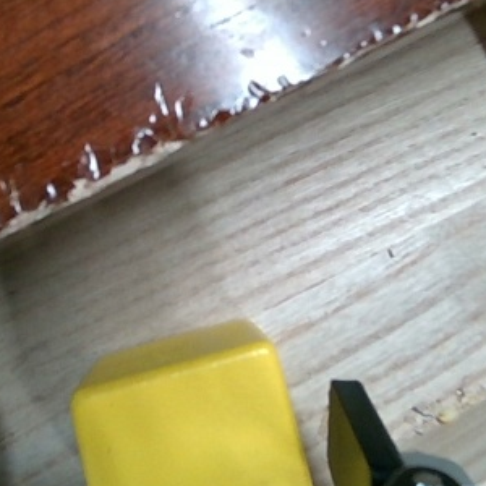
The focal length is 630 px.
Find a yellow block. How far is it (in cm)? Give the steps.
Location: (193, 459)
Endpoints: (88, 481), (297, 431)
Size in pixels = sqrt((297 - 88)^2 + (481 - 431)^2) = 215 px
Real size: about 4.9 cm
Depth = focal length * real size / size in pixels = 630 * 4.9 / 215 = 14.4 cm
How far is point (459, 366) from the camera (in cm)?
19.4
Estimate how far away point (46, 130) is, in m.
0.11
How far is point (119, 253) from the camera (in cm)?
19.5
